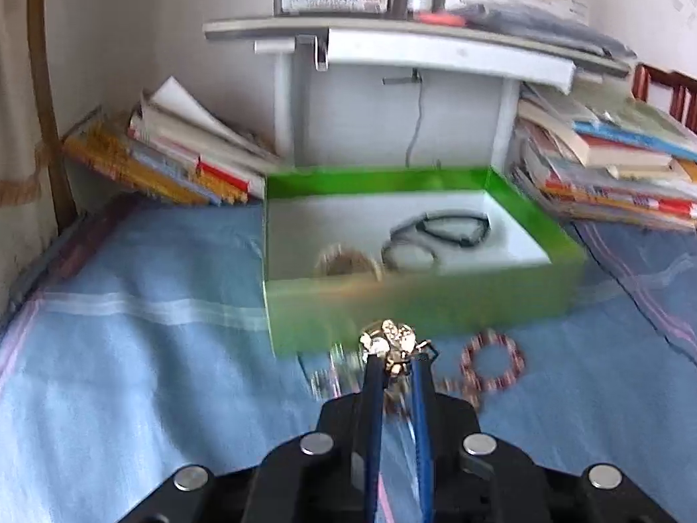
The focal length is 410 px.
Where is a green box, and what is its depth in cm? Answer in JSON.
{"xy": [311, 311], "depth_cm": 28.7}
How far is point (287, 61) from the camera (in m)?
0.492
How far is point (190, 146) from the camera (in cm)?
43.3
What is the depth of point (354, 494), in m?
0.065
